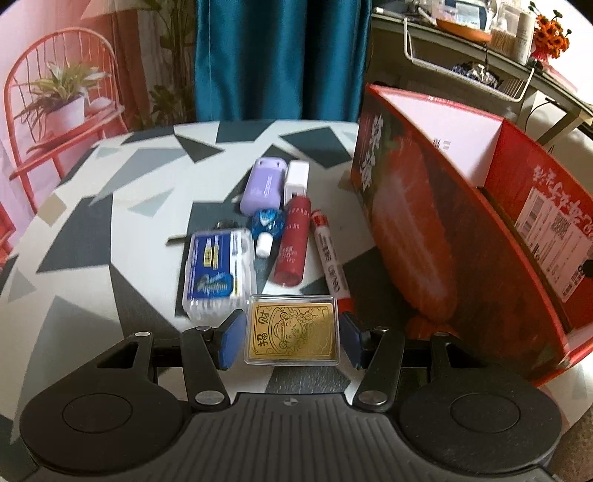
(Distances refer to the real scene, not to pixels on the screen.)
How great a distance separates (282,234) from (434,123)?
0.233 metres

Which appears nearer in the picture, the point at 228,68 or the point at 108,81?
the point at 228,68

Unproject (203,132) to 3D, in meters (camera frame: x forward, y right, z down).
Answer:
(0.438, -0.154, -0.208)

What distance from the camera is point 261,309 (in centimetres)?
14.0

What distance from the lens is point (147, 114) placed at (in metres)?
0.838

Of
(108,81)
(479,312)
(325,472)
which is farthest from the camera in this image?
(108,81)

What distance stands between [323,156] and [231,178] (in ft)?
0.461

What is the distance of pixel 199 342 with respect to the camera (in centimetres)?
8.7

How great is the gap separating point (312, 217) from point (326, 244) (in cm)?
3.9

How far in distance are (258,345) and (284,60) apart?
0.473m

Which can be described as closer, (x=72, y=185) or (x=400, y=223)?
(x=400, y=223)

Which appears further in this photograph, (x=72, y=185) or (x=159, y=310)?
(x=72, y=185)

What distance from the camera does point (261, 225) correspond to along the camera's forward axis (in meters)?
0.253

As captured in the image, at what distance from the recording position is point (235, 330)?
0.381ft

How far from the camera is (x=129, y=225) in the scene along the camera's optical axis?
0.268 meters

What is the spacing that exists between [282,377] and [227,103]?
0.491m

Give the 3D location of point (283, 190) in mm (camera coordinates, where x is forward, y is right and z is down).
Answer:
(295, -8, -65)

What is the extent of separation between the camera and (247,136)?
0.427 meters

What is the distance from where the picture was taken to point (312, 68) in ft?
1.506

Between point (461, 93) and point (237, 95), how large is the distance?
1017 millimetres

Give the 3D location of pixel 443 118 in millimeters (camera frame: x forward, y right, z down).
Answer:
(276, 188, -163)

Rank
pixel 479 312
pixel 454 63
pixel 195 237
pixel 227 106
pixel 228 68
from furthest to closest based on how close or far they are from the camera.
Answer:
pixel 454 63 → pixel 227 106 → pixel 228 68 → pixel 195 237 → pixel 479 312

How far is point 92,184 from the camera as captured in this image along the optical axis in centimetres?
32.5
